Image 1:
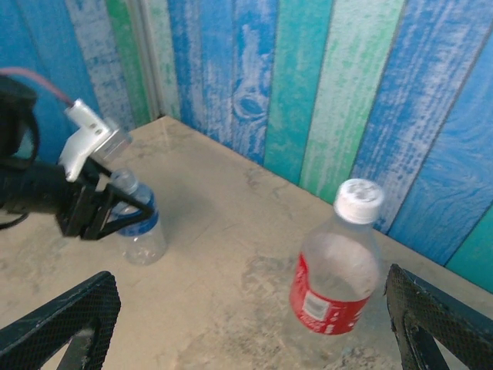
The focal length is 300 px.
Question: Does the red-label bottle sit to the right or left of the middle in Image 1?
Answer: right

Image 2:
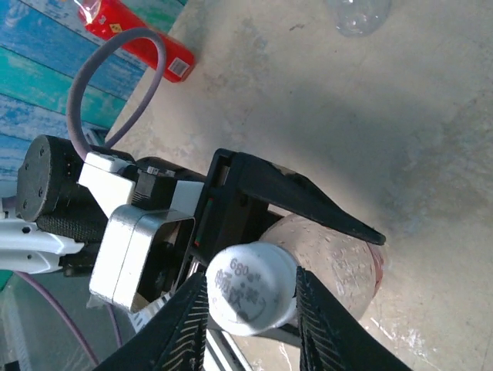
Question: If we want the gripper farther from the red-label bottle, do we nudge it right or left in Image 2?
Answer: right

